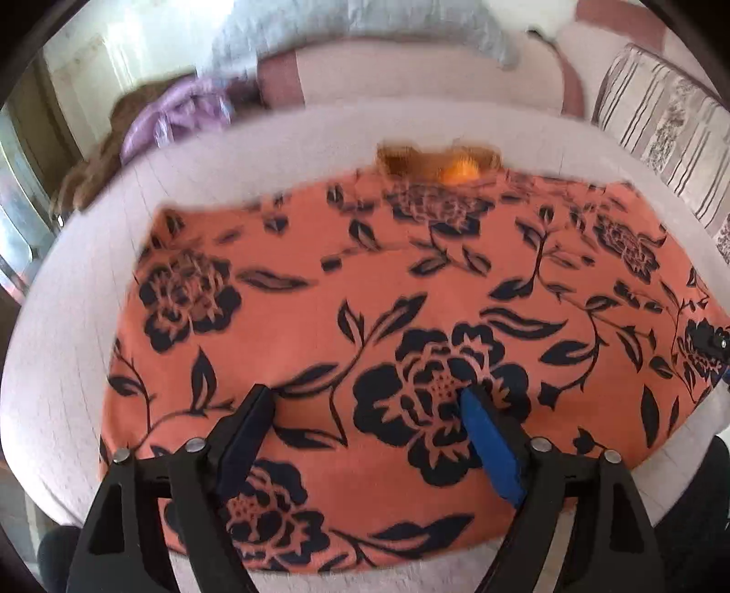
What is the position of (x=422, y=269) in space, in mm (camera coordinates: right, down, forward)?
(30, -22, 142)

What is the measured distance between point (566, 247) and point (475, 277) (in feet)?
0.261

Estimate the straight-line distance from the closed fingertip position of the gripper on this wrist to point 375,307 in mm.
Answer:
38

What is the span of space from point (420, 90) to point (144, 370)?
1.948 feet

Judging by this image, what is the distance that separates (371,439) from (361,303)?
0.204 feet

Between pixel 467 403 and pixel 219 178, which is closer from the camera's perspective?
pixel 467 403

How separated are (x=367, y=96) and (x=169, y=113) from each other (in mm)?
395

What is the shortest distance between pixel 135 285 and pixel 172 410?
0.094 metres

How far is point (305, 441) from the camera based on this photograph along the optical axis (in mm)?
99

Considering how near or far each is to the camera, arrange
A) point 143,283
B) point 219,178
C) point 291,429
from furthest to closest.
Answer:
point 219,178
point 143,283
point 291,429

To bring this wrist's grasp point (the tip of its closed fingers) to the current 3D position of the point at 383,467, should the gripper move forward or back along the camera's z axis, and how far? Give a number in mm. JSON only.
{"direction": "back", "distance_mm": 38}

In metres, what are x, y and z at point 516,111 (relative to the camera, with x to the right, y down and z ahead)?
(0.287, -0.381, 0.368)

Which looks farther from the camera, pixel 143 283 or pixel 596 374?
pixel 143 283

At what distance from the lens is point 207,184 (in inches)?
10.40

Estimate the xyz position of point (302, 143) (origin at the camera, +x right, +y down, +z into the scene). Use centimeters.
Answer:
(-7.7, -21.1, 29.6)

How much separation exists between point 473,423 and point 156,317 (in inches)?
6.71

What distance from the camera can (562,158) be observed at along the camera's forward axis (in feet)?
0.844

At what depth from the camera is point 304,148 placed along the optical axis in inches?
11.20

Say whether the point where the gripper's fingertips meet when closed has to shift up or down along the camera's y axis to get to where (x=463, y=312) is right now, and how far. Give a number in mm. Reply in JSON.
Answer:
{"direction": "up", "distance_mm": 35}

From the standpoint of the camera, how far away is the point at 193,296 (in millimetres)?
141

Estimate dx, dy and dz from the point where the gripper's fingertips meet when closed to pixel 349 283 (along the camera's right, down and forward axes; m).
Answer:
(-0.007, -0.049, 0.010)

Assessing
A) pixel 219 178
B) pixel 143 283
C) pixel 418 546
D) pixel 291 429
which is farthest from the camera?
pixel 219 178

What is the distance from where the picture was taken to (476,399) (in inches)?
3.66

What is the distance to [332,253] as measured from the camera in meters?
0.154

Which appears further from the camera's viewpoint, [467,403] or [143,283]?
[143,283]

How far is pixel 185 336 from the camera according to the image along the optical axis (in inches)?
5.01

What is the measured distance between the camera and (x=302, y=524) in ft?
0.267
